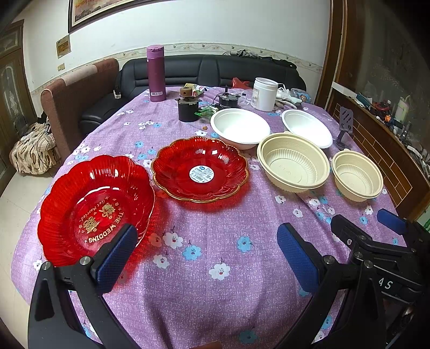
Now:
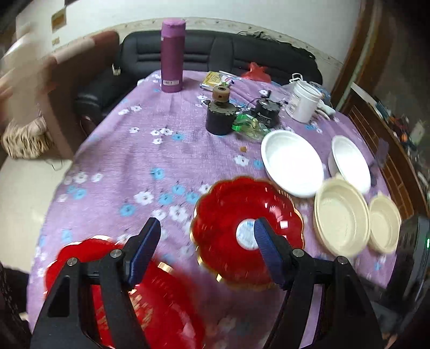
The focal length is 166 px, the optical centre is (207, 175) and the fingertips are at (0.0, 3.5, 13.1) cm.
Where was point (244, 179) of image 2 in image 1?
[197, 138]
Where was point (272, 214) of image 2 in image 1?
[221, 160]
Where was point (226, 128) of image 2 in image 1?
[192, 115]
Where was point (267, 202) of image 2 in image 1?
[216, 151]
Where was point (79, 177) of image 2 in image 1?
[84, 149]
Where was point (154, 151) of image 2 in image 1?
[139, 132]
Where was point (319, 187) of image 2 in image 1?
[263, 138]
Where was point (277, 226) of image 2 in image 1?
[224, 166]
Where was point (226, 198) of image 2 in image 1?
[182, 150]
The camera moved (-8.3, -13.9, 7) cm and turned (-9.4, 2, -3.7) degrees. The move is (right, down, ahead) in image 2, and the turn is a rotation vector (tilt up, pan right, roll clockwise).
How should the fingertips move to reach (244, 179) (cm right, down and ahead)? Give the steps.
Match in image 1: (197, 138)
Lens distortion: small
Corrected for the turn = (197, 138) rotated by (9.4, -2, 3.7) degrees = (194, 107)
Shift in y = 107 - 179 = -72 px
Pixels from centre = 107 - 175 = -68 px
Depth = (focal length * move down - pixels from centre * move ahead) / shift = (166 * (-13.9) - (-68) * 7) / (-72) = (-2307.4 - (-476)) / (-72) = -1831.4 / (-72) = 25.4 cm
Right of the camera ≈ 5.8 cm
Down from the camera ≈ 0.5 cm
Offset = (right, down, depth) - fingertips = (5.8, 0.5, 25.4) - (0.0, 3.5, 13.1) = (5.8, -3.0, 12.3) cm
Is that point where the fingertips would close? no
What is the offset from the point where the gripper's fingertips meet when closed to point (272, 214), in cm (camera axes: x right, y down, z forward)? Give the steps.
Match in image 1: (221, 160)
Lens distortion: small
Corrected for the turn = (221, 160) rotated by (9.4, -2, 3.7) degrees = (217, 133)
Shift in y = 133 - 214 = -81 px
Pixels from centre = 133 - 175 = -42 px
Depth = (focal length * move down - pixels from centre * move ahead) / shift = (166 * (-13.9) - (-42) * 7) / (-81) = (-2307.4 - (-294)) / (-81) = -2013.4 / (-81) = 24.9 cm
Right of the camera ≈ 10.6 cm
Down from the camera ≈ 6.3 cm
Offset = (right, down, depth) - fingertips = (10.6, 6.3, 24.9) - (0.0, 3.5, 13.1) = (10.6, 2.8, 11.8) cm
Is that point where the fingertips would close? no
